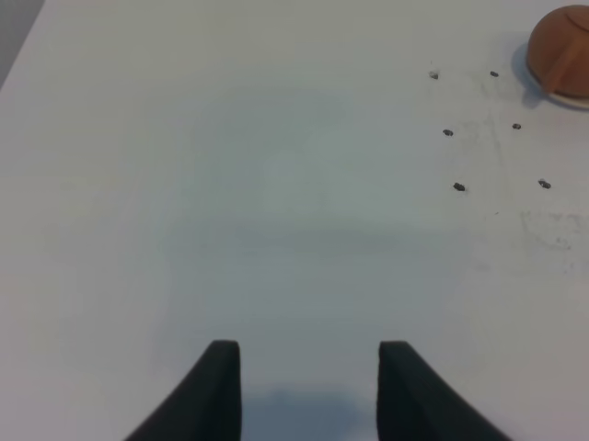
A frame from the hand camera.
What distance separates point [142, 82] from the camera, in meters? 0.509 m
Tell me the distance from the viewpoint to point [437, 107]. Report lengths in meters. 0.503 m
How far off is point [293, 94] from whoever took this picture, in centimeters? 50.6 cm
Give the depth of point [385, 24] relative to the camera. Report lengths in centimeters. 57.4 cm
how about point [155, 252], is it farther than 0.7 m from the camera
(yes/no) no
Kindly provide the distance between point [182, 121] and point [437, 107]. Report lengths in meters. 0.225 m
